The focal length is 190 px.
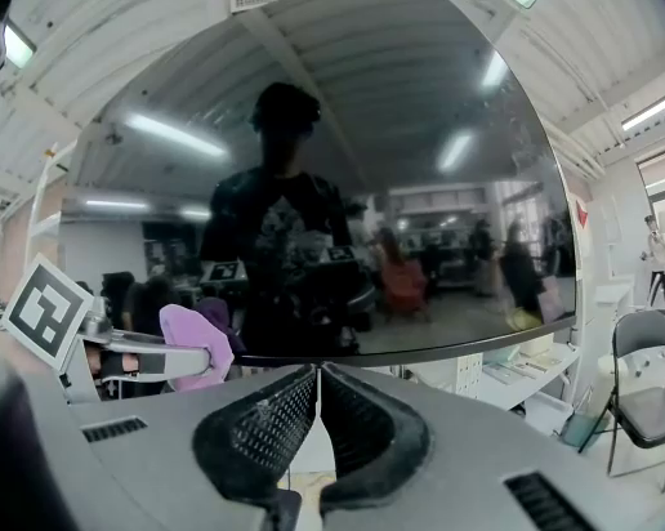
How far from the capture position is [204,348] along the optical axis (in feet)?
0.56

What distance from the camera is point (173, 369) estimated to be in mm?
129

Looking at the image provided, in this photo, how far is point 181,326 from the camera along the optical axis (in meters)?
0.16

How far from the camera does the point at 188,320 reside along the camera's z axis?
0.17 m

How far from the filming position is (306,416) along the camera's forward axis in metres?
0.08

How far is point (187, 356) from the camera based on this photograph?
0.475 feet

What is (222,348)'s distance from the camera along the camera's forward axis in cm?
18.3
